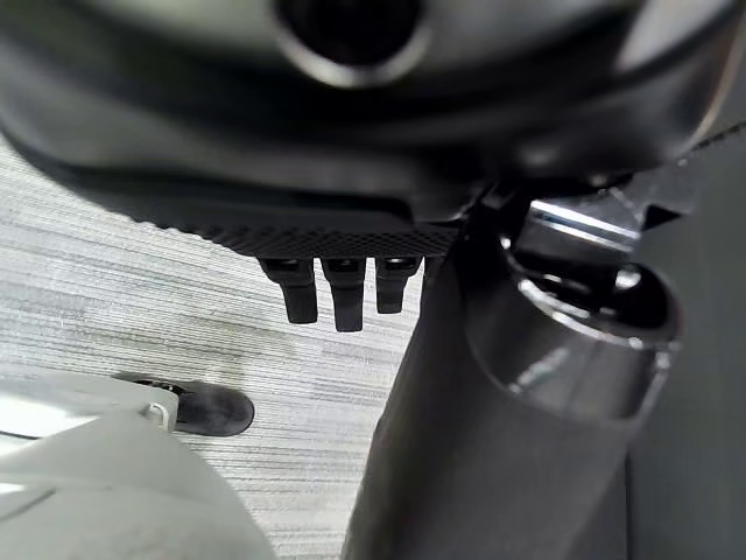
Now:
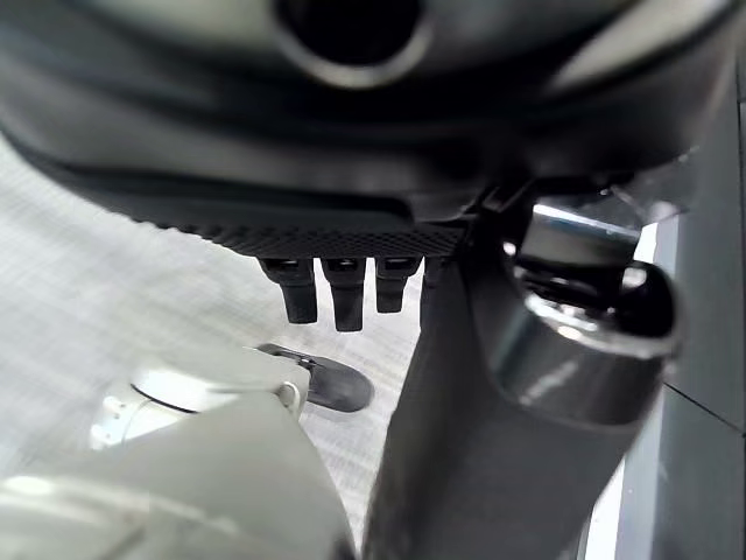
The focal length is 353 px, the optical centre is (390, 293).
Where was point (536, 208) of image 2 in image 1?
moved
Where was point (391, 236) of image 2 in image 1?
on the gripper
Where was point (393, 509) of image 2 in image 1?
on the gripper
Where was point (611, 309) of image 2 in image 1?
on the gripper
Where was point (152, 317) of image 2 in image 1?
hidden
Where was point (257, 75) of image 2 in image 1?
on the gripper
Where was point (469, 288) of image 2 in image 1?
on the gripper
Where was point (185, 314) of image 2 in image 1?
hidden
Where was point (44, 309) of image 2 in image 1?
out of view
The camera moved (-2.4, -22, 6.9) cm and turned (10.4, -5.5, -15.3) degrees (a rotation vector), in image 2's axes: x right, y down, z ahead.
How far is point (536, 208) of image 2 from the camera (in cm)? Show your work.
Match in image 1: it moved, so can't triangulate
Estimated depth ≈ 5.5 cm
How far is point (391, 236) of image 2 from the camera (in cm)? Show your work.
Match in image 1: it moves with the camera, so can't triangulate
Estimated depth ≈ 8.1 cm
